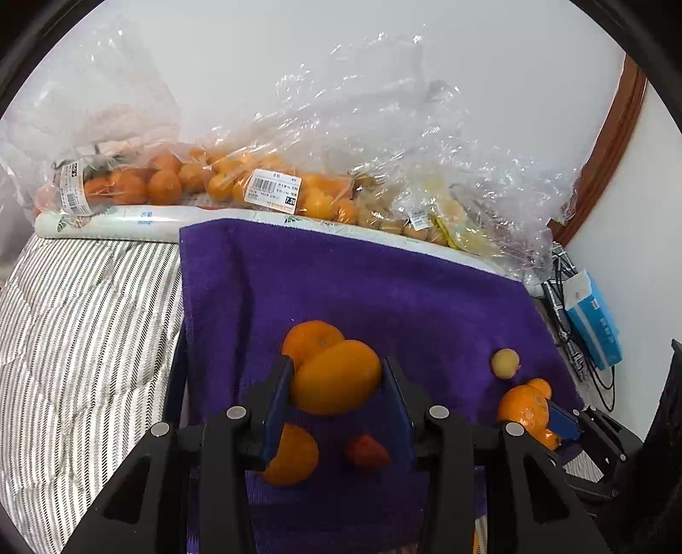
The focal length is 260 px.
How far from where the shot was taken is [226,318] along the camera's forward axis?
149 mm

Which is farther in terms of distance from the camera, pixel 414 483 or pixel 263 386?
pixel 414 483

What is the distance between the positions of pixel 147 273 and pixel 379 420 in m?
0.21

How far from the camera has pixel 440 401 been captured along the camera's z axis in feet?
0.56

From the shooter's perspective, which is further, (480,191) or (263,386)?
(480,191)

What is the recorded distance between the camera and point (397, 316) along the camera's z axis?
212 millimetres

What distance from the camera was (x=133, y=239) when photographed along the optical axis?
182 millimetres

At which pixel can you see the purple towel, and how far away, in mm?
(362, 281), 218 mm

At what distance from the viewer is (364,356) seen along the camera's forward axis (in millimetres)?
120

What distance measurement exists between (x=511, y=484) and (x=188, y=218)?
24.6 cm

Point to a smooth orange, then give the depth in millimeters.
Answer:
(337,377), 111 millimeters

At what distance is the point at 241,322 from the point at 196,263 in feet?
0.16

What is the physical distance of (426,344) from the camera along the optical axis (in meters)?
0.20

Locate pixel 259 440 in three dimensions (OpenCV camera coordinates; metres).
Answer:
(-0.024, 0.045, 0.070)

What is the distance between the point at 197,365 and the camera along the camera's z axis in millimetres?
125

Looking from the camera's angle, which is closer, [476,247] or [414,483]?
[414,483]

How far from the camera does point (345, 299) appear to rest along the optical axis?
0.680 feet

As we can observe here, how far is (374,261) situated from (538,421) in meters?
0.18

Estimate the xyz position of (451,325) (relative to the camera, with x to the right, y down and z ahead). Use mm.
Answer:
(105, 27, 225)
